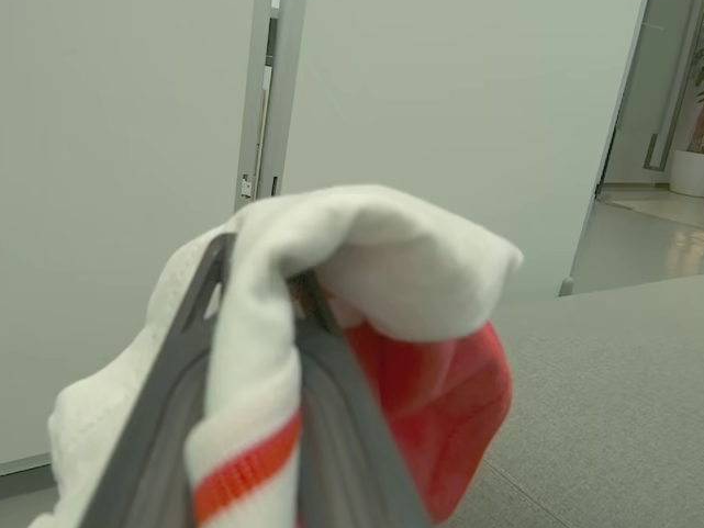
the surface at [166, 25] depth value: 65 centimetres.
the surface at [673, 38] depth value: 453 centimetres.
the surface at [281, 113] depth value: 81 centimetres.
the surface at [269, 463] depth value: 6 centimetres.
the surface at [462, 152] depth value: 110 centimetres.
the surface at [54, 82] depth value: 58 centimetres.
